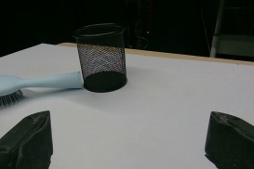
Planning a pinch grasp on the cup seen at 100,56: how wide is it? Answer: 7.7 cm wide.
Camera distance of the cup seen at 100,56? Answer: About 32.0 cm.
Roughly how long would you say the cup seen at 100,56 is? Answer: 12.5 cm or so.
